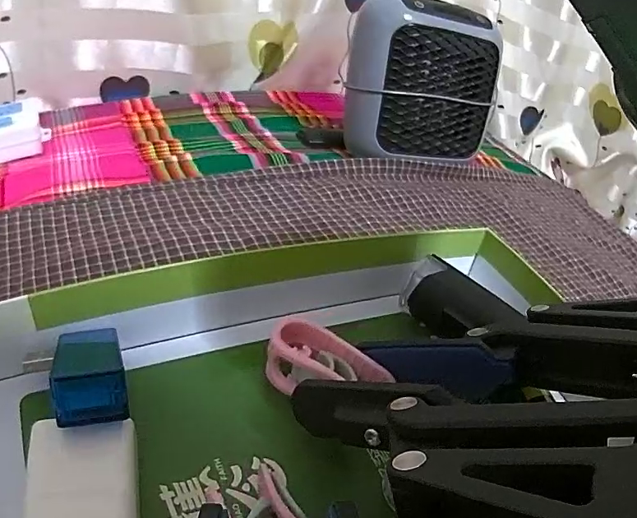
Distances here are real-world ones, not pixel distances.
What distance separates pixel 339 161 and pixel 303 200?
0.058 m

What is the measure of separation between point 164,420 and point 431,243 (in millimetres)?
136

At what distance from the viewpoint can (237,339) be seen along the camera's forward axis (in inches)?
7.52

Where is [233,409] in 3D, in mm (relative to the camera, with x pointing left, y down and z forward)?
(29, 50, 164)

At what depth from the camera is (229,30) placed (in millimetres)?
436

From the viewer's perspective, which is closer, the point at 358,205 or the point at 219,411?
the point at 219,411

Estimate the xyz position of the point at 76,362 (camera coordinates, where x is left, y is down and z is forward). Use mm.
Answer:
(69, 27, 131)

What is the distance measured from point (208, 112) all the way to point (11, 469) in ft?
1.144

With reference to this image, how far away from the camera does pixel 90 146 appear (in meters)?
0.338

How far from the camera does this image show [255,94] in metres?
0.475

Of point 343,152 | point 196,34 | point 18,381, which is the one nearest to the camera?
point 18,381

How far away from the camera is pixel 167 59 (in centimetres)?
42.9

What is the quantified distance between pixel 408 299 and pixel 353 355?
0.173 ft

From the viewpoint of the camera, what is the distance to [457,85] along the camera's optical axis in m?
0.342

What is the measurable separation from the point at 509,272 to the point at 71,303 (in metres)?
0.184

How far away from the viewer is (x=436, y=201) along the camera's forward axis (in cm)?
33.3

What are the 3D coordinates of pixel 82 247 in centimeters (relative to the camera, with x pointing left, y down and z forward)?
(11.4, -1.0, 23.0)

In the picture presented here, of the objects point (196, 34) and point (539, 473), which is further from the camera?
point (196, 34)

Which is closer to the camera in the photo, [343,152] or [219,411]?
[219,411]

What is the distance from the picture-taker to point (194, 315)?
0.608 ft

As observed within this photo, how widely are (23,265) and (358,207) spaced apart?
19.1 centimetres

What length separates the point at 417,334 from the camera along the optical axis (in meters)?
0.211

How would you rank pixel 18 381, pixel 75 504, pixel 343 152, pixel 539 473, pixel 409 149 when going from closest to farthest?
pixel 539 473
pixel 75 504
pixel 18 381
pixel 409 149
pixel 343 152
